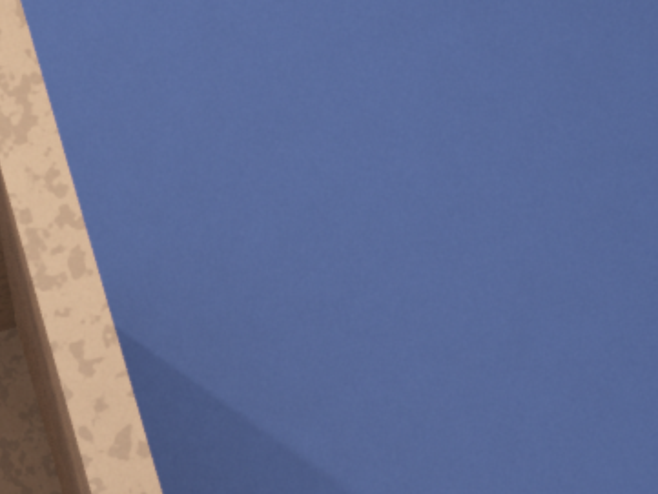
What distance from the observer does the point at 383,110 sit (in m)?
0.677

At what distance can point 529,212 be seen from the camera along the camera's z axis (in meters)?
0.670

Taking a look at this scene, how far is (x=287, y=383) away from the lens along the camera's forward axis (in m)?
0.646

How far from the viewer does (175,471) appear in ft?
2.082

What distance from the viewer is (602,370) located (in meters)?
0.656

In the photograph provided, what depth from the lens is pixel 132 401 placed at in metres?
0.415

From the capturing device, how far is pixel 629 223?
672mm
